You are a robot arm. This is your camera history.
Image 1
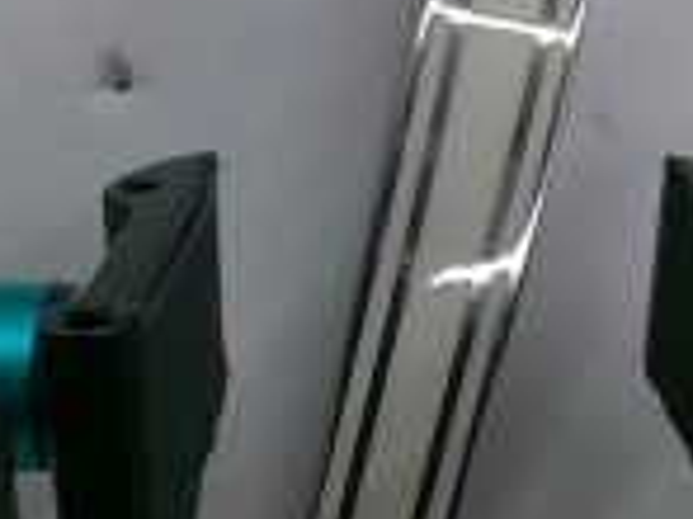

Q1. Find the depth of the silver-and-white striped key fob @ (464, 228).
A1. 10.7 cm

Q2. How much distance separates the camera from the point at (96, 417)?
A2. 6.9 cm

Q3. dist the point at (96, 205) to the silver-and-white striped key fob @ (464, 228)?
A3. 4.3 cm

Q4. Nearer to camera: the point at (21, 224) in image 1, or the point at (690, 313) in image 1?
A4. the point at (690, 313) in image 1

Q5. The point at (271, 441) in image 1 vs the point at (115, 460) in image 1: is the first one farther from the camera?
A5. yes

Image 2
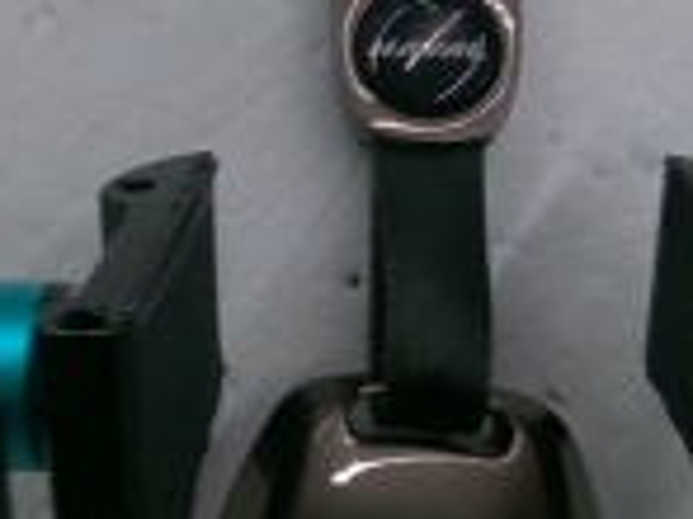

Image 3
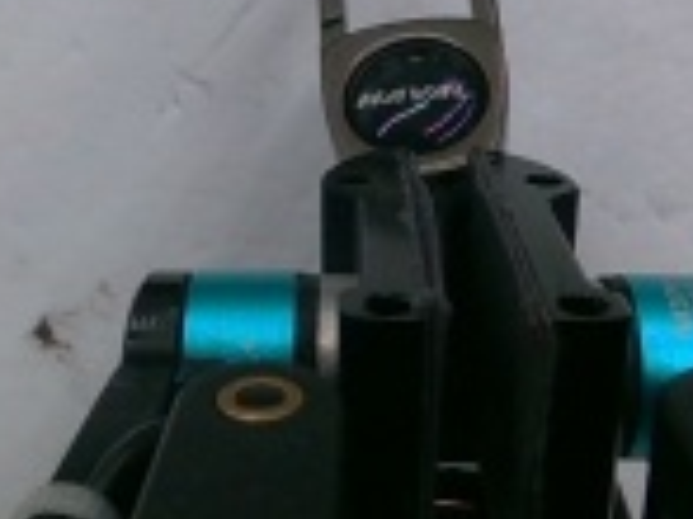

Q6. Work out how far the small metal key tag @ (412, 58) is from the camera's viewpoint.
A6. 10.1 cm

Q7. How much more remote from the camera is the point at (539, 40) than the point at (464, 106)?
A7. 4.8 cm

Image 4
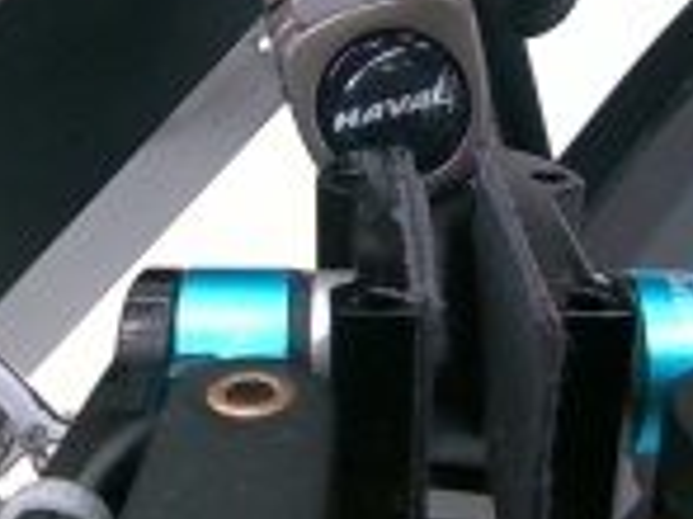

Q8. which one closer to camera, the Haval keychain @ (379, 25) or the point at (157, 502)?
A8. the point at (157, 502)

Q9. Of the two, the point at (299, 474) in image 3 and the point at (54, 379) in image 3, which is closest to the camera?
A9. the point at (299, 474) in image 3

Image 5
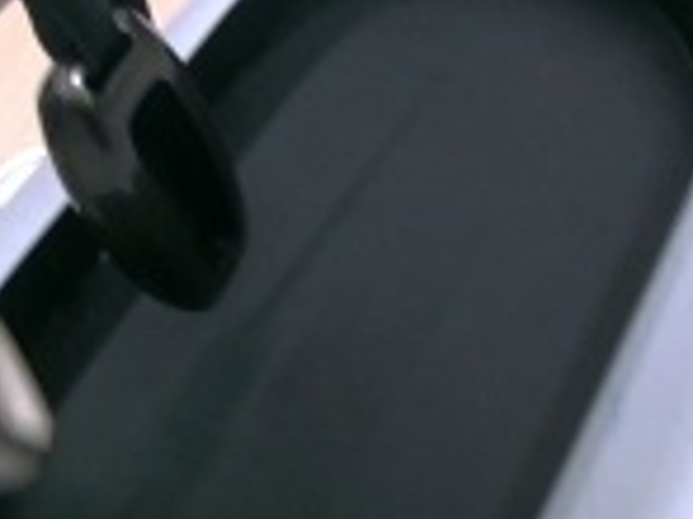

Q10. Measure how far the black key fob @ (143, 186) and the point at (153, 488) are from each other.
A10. 8.8 cm

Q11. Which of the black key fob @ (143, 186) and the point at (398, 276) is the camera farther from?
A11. the point at (398, 276)

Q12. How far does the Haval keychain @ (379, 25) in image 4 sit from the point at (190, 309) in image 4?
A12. 3.0 cm

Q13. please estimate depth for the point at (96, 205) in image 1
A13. 11.9 cm

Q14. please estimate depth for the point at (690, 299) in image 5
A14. 29.4 cm

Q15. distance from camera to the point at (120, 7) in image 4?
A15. 10.3 cm

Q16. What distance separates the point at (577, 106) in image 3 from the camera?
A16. 14.7 cm

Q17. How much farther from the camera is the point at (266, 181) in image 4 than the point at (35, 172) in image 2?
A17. 23.8 cm

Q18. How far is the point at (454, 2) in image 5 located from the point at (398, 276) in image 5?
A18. 11.2 cm

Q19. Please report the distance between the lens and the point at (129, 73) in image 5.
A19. 22.9 cm

